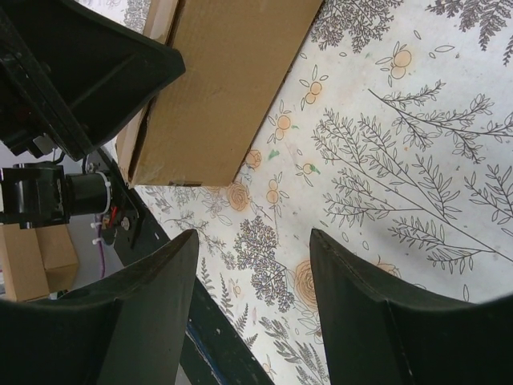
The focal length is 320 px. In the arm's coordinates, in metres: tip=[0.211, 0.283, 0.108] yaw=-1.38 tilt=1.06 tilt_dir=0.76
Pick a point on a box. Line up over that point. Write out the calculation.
Box: pixel (224, 80)
Spot straight below the gripper: (350, 219)
Offset right in the picture ≈ -0.060 m
Offset up in the picture ≈ 0.094 m
Picture right, in the arm's axes = (cos(yaw), sin(yaw)) = (cos(-1.38), sin(-1.38)) = (0.190, -0.982)
Picture up, in the arm's axes = (-sin(yaw), cos(yaw)) = (0.982, 0.190)
Move = offset right * picture right + offset up * picture up = -0.060 * (0.190, -0.982) + 0.094 * (0.982, 0.190) = (0.081, 0.077) m
New position = tip + move = (0.211, 0.283) + (0.081, 0.077) = (0.292, 0.360) m
Distance to move = sqrt(0.081^2 + 0.077^2) = 0.112 m
Lined up before the move (within 0.02 m)? 0.112 >= 0.02, so no
